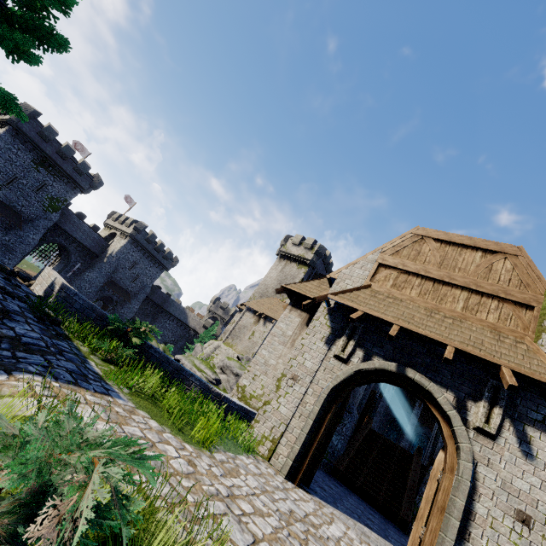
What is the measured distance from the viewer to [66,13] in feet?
27.8

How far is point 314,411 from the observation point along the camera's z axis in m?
7.41

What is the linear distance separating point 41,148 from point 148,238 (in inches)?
731

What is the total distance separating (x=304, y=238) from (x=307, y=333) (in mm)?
35980

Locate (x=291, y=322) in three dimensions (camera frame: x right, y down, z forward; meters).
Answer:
(0.86, 2.31, 12.85)

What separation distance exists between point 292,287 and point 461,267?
6.93 m

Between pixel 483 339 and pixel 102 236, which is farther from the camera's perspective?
pixel 102 236

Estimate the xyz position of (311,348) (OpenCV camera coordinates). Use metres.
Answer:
(1.23, 2.39, 8.65)

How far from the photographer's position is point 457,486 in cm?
578

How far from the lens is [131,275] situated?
163 ft

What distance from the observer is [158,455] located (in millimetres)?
2012

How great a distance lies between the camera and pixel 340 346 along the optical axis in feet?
27.3

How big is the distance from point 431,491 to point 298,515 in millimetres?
3626

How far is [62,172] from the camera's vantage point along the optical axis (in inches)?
1457

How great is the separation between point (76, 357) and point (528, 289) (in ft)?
37.0

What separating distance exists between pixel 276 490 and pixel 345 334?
4.41m

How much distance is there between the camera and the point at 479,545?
537cm

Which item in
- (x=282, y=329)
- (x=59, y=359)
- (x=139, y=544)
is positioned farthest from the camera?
(x=282, y=329)

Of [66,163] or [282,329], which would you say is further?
[66,163]

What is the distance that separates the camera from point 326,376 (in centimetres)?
808

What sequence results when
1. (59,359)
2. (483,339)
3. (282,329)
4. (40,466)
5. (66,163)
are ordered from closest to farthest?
(40,466)
(59,359)
(483,339)
(282,329)
(66,163)

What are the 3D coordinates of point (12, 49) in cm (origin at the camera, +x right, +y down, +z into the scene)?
(-730, -627, 765)

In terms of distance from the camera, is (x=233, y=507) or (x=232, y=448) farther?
(x=232, y=448)
